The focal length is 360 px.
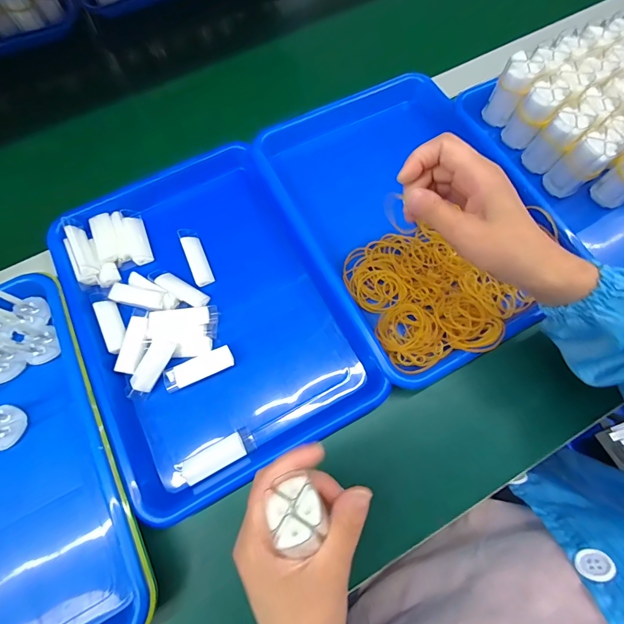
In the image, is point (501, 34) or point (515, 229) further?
point (501, 34)

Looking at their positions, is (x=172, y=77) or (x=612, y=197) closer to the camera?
(x=612, y=197)

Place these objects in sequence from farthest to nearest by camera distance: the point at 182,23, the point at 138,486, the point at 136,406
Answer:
1. the point at 182,23
2. the point at 136,406
3. the point at 138,486

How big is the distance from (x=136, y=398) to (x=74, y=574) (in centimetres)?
14.1

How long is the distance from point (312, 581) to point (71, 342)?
289mm

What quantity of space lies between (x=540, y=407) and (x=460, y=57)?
3.729 feet

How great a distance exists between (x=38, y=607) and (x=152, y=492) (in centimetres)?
11.7

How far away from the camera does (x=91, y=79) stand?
0.639 meters

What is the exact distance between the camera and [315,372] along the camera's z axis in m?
0.364

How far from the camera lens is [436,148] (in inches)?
10.10

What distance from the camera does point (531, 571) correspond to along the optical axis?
0.244m

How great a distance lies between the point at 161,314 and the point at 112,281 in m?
0.075

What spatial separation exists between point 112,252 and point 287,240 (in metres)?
0.187

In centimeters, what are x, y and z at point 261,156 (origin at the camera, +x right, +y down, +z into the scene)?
(-5.8, -17.8, 40.4)

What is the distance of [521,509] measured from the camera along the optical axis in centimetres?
30.0

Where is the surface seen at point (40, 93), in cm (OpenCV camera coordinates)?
(-47.7, -38.5, 62.0)

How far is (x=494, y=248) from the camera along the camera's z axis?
0.825 feet

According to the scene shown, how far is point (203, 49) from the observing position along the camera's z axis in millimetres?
660

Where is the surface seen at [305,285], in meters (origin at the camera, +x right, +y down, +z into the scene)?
(-0.007, -0.030, 0.387)

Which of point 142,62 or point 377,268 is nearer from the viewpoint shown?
point 377,268

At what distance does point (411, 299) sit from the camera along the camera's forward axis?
36.8cm

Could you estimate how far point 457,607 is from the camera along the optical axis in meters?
0.253

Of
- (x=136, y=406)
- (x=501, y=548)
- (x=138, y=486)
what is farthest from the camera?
(x=136, y=406)
